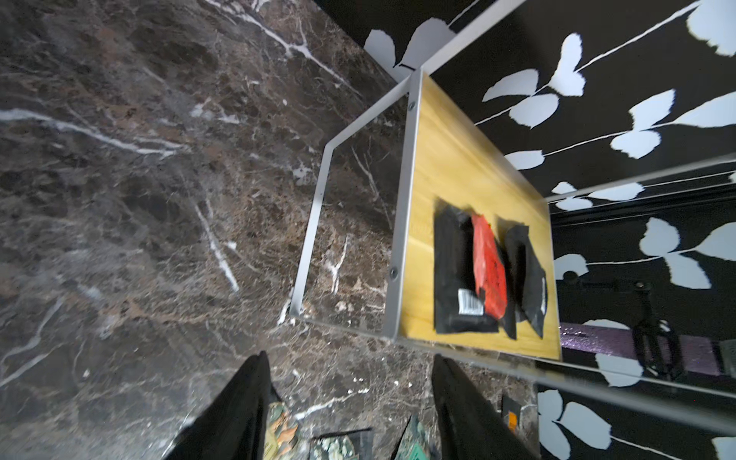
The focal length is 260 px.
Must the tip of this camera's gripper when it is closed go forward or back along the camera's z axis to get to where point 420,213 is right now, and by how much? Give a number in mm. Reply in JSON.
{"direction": "forward", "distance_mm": 89}

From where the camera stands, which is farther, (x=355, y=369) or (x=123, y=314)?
(x=355, y=369)

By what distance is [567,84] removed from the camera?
44.1 cm

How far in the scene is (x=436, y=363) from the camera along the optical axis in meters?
0.090

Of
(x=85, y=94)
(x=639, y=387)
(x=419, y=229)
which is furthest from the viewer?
(x=639, y=387)

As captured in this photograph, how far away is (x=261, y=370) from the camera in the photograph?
0.076m

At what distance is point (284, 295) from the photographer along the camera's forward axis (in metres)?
0.278

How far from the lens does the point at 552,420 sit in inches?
26.01

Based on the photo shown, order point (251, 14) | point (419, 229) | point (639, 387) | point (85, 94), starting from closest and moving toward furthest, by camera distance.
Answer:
point (419, 229) → point (85, 94) → point (251, 14) → point (639, 387)

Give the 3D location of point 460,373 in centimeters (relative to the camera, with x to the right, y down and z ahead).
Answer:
(3.2, 4.5, 8.3)

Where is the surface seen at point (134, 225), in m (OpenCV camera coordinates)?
(-0.184, 0.001, 0.209)

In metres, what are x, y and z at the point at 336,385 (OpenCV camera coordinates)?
(-0.029, 0.176, 0.299)

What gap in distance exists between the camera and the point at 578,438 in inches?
24.26

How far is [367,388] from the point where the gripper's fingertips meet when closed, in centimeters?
27.1

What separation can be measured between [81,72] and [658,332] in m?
0.689

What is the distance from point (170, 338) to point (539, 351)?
0.356 meters

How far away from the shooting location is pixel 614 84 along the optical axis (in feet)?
1.397

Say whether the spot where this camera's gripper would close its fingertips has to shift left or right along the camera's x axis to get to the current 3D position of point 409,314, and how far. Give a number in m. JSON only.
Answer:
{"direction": "right", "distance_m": 0.030}

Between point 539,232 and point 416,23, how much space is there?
1.143 feet

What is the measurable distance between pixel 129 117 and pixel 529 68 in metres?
0.550

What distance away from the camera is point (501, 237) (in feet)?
0.851

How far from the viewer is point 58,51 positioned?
198mm

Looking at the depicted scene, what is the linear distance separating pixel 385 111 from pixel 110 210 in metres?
0.371

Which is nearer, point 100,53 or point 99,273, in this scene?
point 99,273

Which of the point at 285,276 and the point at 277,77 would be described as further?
the point at 277,77

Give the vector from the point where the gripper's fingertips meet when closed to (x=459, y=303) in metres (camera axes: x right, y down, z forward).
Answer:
(0.071, 0.004, 0.092)

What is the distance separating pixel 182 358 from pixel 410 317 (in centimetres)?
19.4
